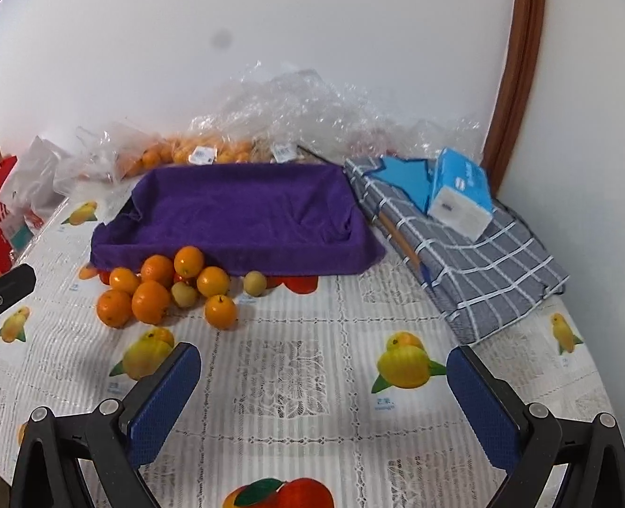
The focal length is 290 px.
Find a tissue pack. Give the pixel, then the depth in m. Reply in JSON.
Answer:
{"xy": [462, 196], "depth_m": 0.345}

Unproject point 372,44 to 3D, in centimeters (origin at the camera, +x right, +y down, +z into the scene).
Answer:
(11.6, -42.4, 46.5)

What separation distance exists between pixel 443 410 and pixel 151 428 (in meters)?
0.235

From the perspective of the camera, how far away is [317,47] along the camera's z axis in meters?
0.470

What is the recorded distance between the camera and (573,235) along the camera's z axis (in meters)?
0.396

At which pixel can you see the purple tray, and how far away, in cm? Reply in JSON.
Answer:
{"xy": [243, 216], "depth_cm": 39.7}

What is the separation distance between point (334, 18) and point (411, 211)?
422 mm

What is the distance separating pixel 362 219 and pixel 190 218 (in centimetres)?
24.1

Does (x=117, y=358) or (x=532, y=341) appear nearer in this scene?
(x=117, y=358)

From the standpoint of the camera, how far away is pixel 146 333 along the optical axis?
25.3cm

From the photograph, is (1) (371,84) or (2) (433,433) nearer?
(2) (433,433)

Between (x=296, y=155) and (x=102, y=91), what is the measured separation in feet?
1.702

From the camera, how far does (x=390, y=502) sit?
153 millimetres

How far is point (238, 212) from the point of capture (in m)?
0.402

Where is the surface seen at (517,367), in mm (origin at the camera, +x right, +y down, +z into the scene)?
(220, 121, 237)

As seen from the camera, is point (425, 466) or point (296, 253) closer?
point (425, 466)

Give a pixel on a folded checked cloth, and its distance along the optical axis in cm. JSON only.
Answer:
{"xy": [473, 258], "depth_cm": 34.2}

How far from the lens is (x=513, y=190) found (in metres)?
0.559

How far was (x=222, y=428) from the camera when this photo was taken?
0.637 feet

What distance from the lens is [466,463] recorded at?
171 mm
